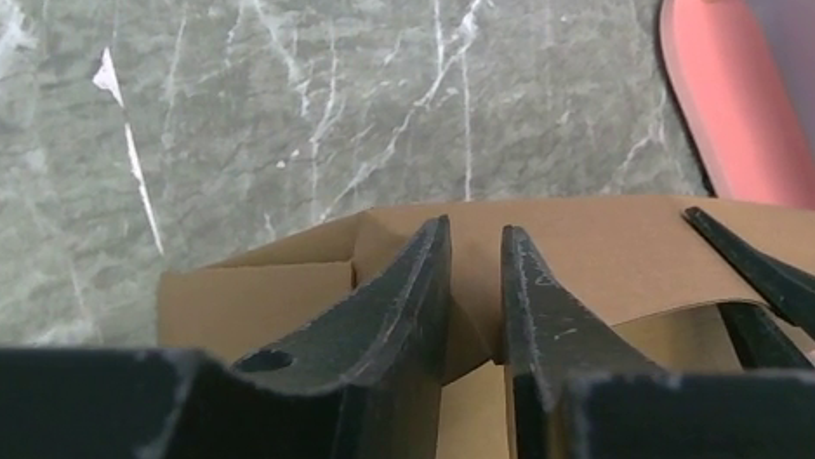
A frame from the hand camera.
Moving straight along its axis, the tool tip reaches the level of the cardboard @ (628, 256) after 2.1 centimeters.
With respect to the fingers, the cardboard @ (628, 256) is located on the right.
